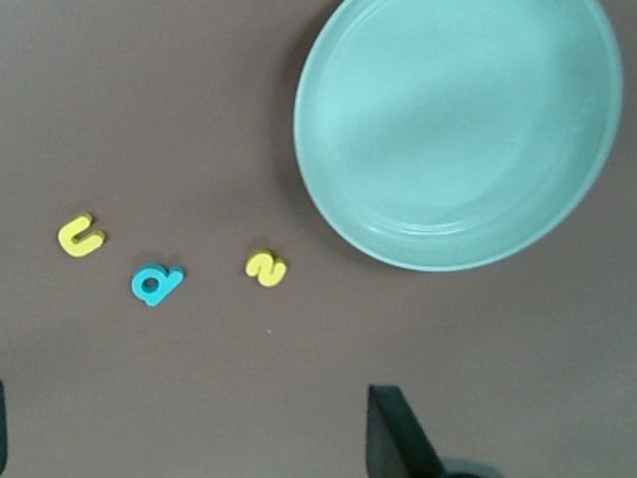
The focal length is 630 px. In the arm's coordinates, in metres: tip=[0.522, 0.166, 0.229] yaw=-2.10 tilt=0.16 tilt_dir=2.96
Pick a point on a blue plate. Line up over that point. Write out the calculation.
Blue plate: pixel (460, 92)
Going straight down, the gripper lands at: (191, 170)
Error right in the picture ~ 0.168 m
Error up in the picture ~ 0.045 m
Picture right, in the arm's axes = (cos(yaw), sin(yaw)) = (cos(-2.10), sin(-2.10)) = (-0.505, -0.863)
Picture up, in the arm's axes = (-sin(yaw), cos(yaw)) = (0.863, -0.505)
Move = error right * picture right + error up * picture up = 0.168 * (-0.505, -0.863) + 0.045 * (0.863, -0.505) = (-0.046, -0.168) m
New position = tip + move = (0.522, 0.166) + (-0.046, -0.168) = (0.476, -0.002) m
Length of the move = sqrt((-0.046)**2 + (-0.168)**2) = 0.174 m
Lined up already (within 0.02 m)? 0.174 >= 0.02, so no
